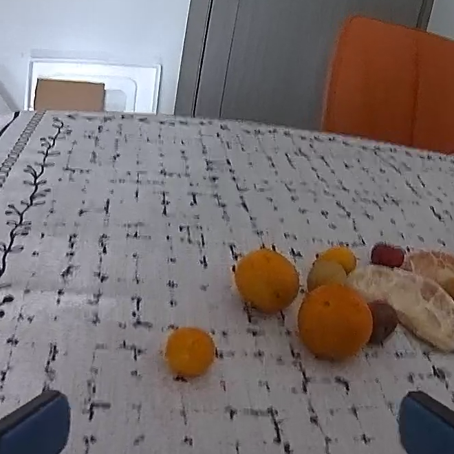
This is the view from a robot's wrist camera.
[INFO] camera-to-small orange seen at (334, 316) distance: 27.7 cm.
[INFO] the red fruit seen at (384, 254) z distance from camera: 37.1 cm.
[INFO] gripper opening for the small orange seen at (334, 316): 4.2 cm.
